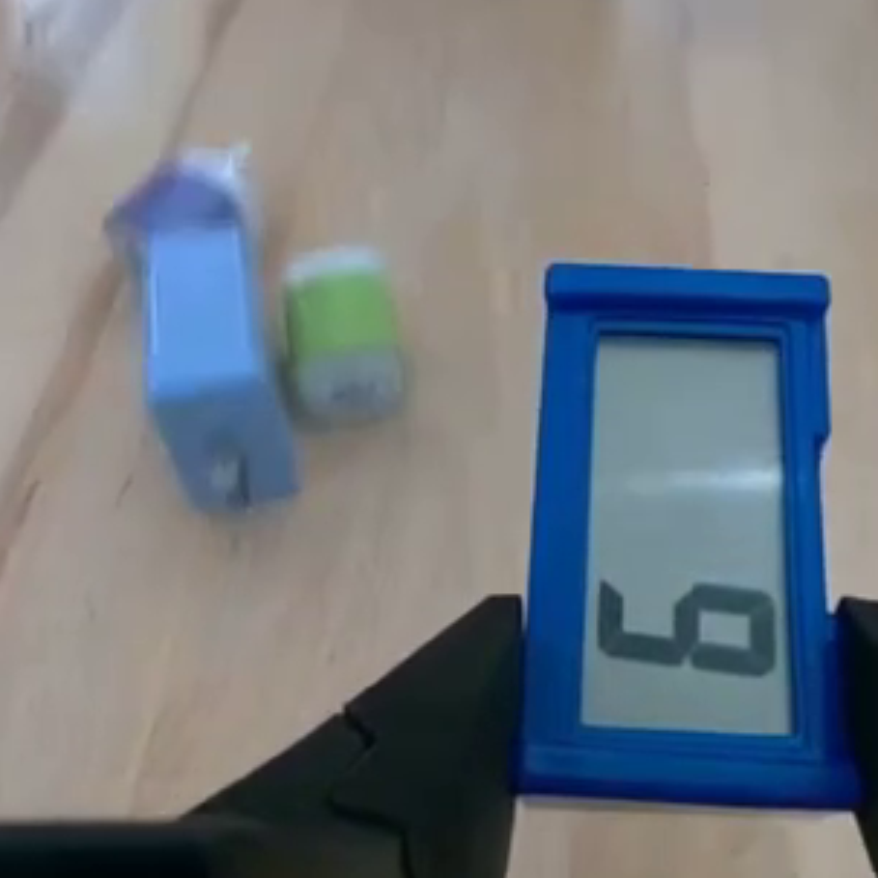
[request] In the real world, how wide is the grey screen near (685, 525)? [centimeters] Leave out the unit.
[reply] 2.1
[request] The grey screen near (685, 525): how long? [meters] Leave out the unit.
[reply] 0.046
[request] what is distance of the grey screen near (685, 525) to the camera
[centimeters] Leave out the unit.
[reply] 10.4
